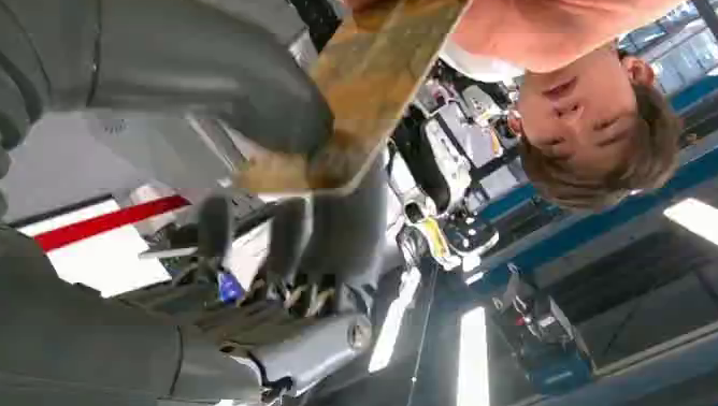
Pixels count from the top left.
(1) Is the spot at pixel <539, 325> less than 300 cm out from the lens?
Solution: yes
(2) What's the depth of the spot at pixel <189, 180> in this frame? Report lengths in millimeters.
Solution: 1368 mm from the camera.
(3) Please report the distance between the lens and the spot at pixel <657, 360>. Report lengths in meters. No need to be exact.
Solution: Maybe 2.15 m.
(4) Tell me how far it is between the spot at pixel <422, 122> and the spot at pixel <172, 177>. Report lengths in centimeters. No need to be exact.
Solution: Somewhere around 114 cm.
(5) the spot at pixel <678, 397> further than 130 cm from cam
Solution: yes
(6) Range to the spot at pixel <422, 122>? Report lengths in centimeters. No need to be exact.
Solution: That's 209 cm.
